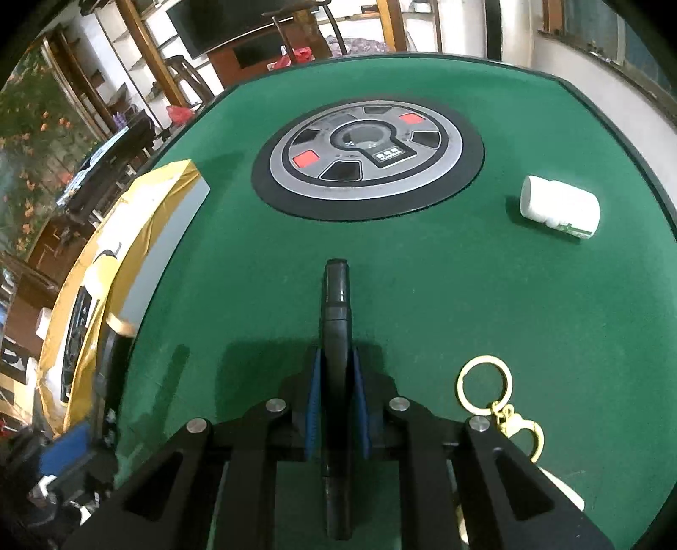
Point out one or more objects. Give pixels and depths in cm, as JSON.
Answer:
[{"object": "green bench", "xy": [423, 275], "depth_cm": 14.3}]

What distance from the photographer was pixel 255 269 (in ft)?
0.567

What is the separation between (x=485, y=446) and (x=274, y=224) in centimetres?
18.6

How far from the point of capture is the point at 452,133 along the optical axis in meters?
0.204

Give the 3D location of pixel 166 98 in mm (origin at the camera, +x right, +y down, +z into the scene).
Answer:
(-1806, -1979, 1775)

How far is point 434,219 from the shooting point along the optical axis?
0.160 m

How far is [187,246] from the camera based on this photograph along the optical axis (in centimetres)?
20.6

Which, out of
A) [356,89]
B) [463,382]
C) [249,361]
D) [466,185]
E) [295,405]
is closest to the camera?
[295,405]

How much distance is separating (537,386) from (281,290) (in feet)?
0.523

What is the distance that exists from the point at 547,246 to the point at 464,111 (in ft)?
0.649

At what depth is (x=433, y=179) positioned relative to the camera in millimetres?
177

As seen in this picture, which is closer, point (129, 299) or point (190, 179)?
point (129, 299)

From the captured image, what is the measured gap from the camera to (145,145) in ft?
4.028

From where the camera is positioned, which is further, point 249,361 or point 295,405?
point 249,361

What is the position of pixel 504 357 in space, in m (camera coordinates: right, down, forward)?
(0.086, 0.037, 0.110)

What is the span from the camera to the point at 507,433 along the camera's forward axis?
89 millimetres

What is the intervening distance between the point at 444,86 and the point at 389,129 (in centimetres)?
17.5

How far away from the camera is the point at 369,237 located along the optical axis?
0.165m
